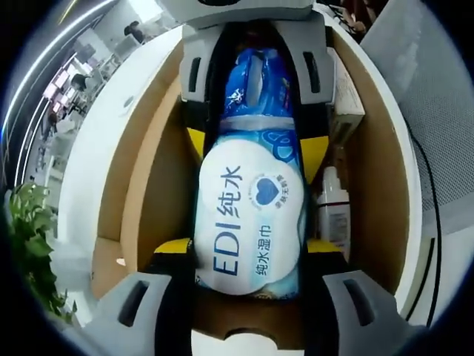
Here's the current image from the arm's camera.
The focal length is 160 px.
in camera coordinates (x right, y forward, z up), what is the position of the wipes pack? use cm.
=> (0.3, 9.1, -3.6)
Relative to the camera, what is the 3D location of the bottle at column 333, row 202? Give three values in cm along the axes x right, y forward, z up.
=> (7.4, 11.3, -2.4)
